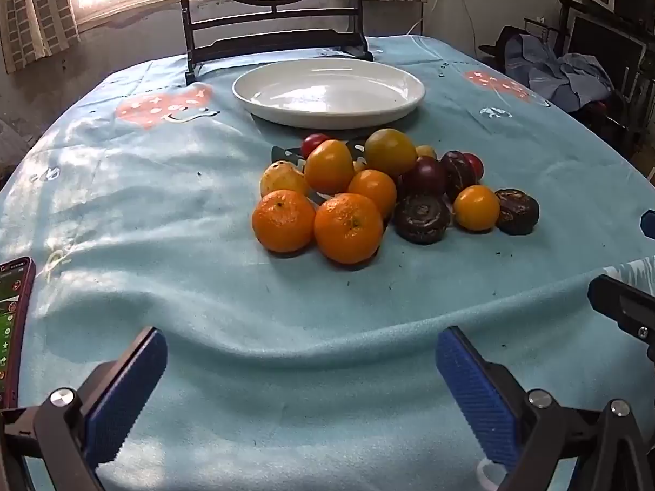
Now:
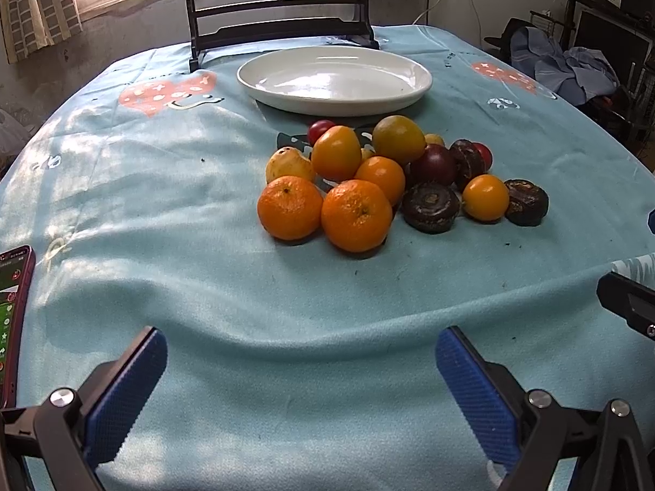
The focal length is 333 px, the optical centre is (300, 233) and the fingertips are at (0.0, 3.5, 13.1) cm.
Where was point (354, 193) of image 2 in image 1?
[345, 206]
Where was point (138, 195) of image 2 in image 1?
[135, 207]
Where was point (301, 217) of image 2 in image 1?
[294, 230]
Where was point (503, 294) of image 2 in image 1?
[493, 302]
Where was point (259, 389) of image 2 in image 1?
[254, 396]
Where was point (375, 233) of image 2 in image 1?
[367, 245]
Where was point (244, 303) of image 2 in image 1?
[239, 313]
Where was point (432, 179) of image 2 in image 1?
[423, 190]
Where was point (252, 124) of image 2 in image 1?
[247, 137]
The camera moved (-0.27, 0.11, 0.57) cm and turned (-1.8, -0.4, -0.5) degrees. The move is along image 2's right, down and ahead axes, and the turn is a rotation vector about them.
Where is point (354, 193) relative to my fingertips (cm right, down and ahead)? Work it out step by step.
Match in image 1: (345, 206)
Lens distortion: small
Corrected for the turn = (345, 206) rotated by (1.8, 0.4, 0.5) degrees = (348, 196)
Disparity in x = 348 - 354 = -6 px, too small to triangulate
Estimated depth ≈ 19.8 cm
Right of the camera = (x - centre x) * depth / focal length = (354 - 300) * 19.8 / 333 = 3.2 cm
Down from the camera = (y - centre y) * depth / focal length = (193 - 233) * 19.8 / 333 = -2.4 cm
From the fingertips = (right, down, depth) - fingertips = (3.2, -2.4, 19.8) - (0.0, 3.5, 13.1) = (3.2, -5.9, 6.7) cm
If I closed now, would that point be between the fingertips? no
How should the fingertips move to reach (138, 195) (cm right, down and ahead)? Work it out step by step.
Match in image 1: (135, 207)
Lens distortion: too large to triangulate
Estimated depth ≈ 27.1 cm
Right of the camera ≈ -14.5 cm
Down from the camera ≈ -3.4 cm
From the fingertips = (right, down, depth) - fingertips = (-14.5, -3.4, 27.1) - (0.0, 3.5, 13.1) = (-14.5, -6.9, 14.0) cm
If I closed now, would that point be between the fingertips? no
